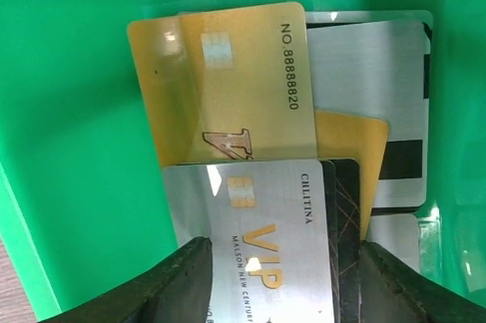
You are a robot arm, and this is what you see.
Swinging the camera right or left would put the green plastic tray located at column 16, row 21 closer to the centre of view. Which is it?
left
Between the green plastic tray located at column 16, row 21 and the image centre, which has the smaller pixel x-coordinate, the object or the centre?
the object
